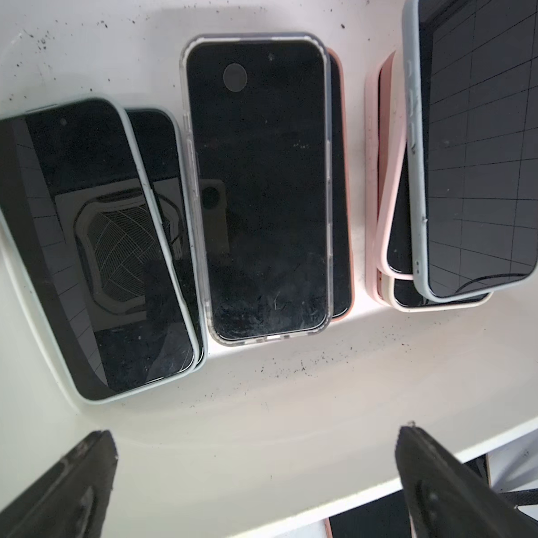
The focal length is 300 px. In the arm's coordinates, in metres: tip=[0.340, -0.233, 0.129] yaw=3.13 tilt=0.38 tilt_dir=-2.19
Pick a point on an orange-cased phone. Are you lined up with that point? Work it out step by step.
Orange-cased phone: pixel (344, 210)
Where the gripper would land: (211, 337)
Gap right in the image: about 0.079 m
Gap up in the image: about 0.068 m
Image right, in the arm's axes = (cos(yaw), sin(yaw)) = (cos(3.13), sin(3.13)) = (-1.000, 0.012)
Image up, in the arm's axes = (-sin(yaw), cos(yaw)) = (-0.012, -1.000)
Move = gap right * image right + gap up * image up = 0.079 * (-1.000, 0.012) + 0.068 * (-0.012, -1.000) = (-0.080, -0.067) m
Goal = tip + move = (0.340, -0.233) + (-0.080, -0.067) = (0.260, -0.300) m
Distance to move = sqrt((-0.080)^2 + (-0.067)^2) = 0.104 m
Lined up (within 0.02 m)? 0.104 >= 0.02, so no
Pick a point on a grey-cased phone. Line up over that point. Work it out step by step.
Grey-cased phone: pixel (478, 148)
Where the gripper would land: (211, 337)
Gap right in the image: about 0.137 m
Gap up in the image: about 0.098 m
Image right, in the arm's axes = (cos(yaw), sin(yaw)) = (cos(3.13), sin(3.13)) = (-1.000, 0.012)
Image up, in the arm's axes = (-sin(yaw), cos(yaw)) = (-0.012, -1.000)
Move = gap right * image right + gap up * image up = 0.137 * (-1.000, 0.012) + 0.098 * (-0.012, -1.000) = (-0.138, -0.096) m
Goal = tip + move = (0.340, -0.233) + (-0.138, -0.096) = (0.202, -0.329) m
Distance to move = sqrt((-0.138)^2 + (-0.096)^2) = 0.168 m
Lined up to begin with (within 0.02 m)? 0.168 >= 0.02, so no
